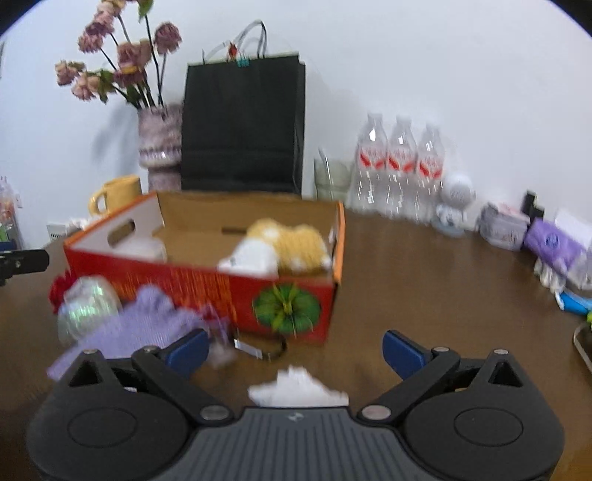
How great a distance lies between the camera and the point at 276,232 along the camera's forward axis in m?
0.330

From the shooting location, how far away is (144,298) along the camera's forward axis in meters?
0.236

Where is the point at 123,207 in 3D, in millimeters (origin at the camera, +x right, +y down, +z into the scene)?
(-272, -92, 361)

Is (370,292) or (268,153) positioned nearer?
(370,292)

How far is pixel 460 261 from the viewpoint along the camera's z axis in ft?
1.399

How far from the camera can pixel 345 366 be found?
0.761ft

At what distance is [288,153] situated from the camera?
1.603 ft

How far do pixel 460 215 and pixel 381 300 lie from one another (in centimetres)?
36.9

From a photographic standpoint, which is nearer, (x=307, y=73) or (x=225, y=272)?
(x=225, y=272)

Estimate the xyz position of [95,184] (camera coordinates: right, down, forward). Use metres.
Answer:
(-0.720, -0.294, 0.756)

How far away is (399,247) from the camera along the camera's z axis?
1.484ft

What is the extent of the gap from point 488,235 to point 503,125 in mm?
272

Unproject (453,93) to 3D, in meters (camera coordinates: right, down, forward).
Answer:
(0.346, -0.383, 0.447)

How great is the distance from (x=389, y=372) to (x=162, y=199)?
0.453 m

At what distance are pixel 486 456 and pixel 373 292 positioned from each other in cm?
30.3

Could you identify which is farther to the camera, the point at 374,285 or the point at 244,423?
the point at 374,285

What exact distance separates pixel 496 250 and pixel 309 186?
0.454 m

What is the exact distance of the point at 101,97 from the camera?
0.418 meters

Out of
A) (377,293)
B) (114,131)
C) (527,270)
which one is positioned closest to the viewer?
(377,293)

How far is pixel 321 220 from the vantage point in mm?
429

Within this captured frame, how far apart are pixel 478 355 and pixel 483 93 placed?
0.570 metres

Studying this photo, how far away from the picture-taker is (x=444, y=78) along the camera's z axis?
0.436 m

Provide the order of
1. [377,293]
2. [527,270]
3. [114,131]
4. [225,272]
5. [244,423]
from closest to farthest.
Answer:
1. [244,423]
2. [225,272]
3. [377,293]
4. [527,270]
5. [114,131]
